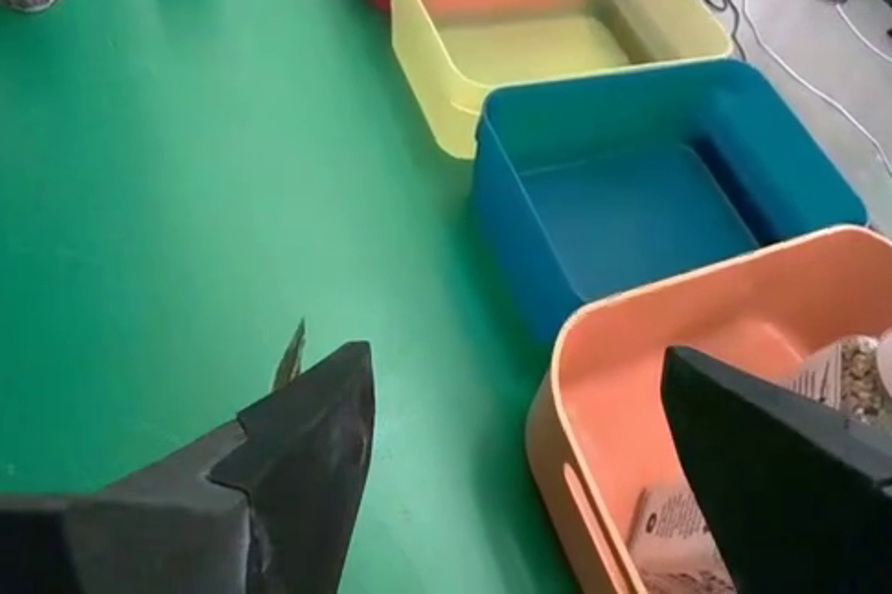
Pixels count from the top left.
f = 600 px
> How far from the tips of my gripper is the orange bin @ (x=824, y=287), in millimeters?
265
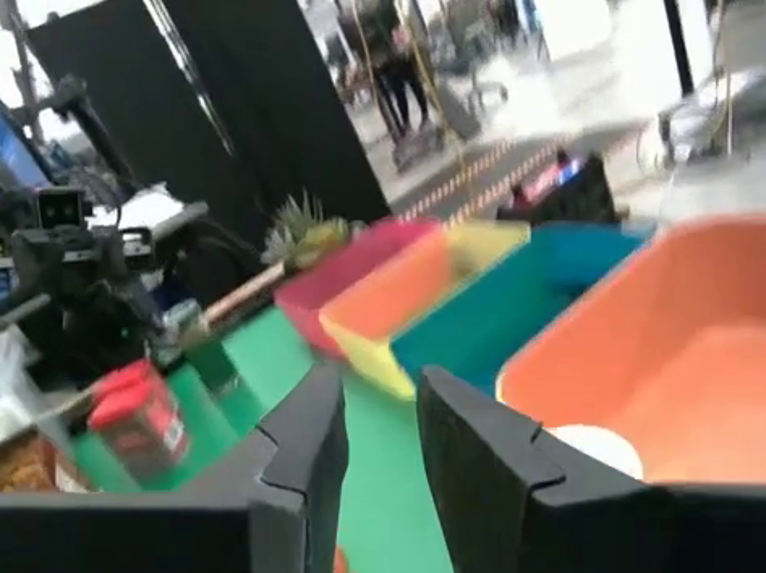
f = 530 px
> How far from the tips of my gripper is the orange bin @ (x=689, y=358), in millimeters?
321
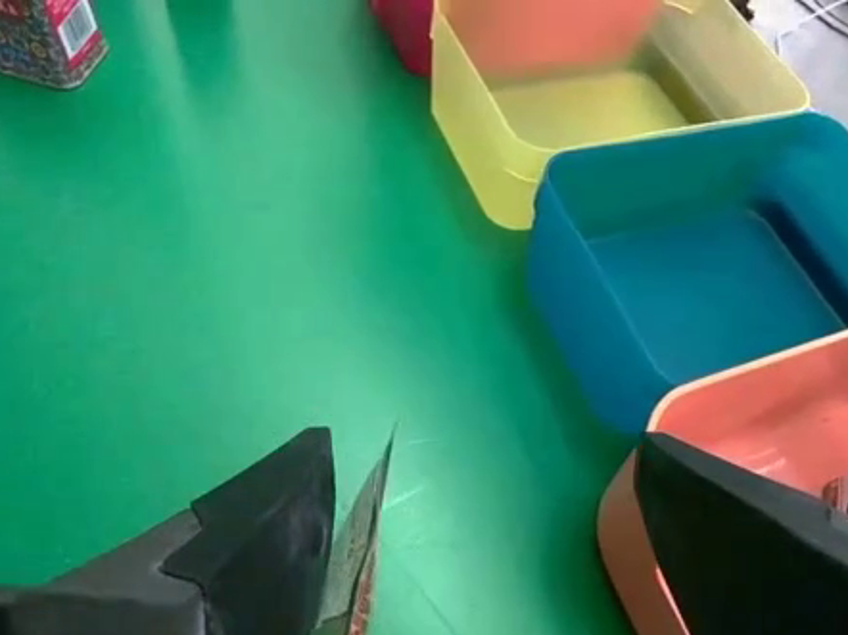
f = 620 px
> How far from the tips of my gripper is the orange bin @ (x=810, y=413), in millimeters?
266
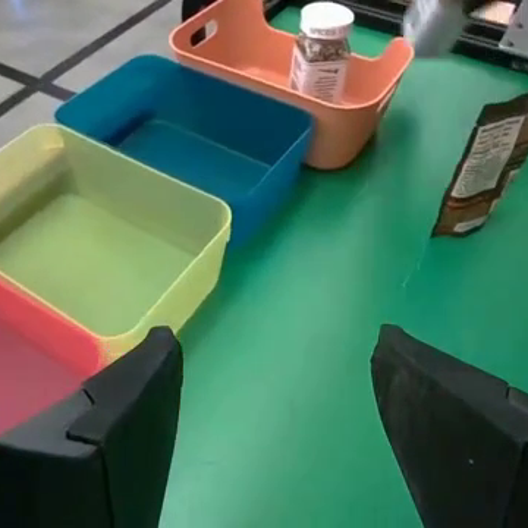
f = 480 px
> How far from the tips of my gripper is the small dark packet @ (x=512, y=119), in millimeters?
299
